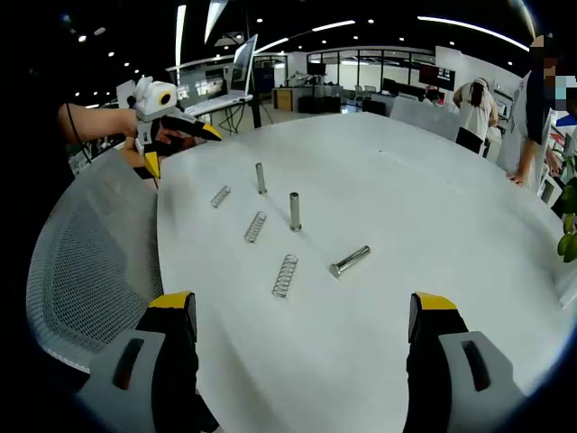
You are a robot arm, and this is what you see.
Q1. Camera distance of point (x=379, y=235)?
a: 12 cm
b: 25 cm
A1. b

Q2. Depth estimate for point (x=372, y=146), please.
a: 485 cm
b: 229 cm
c: 108 cm
d: 51 cm
A2. d

Q3. Quick one: point (x=292, y=243) nearer the lens than point (x=204, y=203)?
a: Yes
b: No
A3. a

